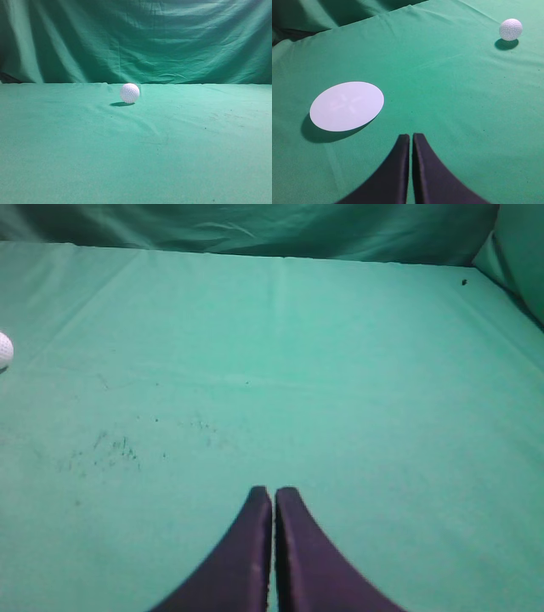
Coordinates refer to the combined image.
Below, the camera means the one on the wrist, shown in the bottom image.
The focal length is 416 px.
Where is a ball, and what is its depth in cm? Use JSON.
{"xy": [4, 350], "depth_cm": 40.1}
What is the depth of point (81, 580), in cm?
24.6
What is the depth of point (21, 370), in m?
0.417
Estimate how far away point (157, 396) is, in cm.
38.5
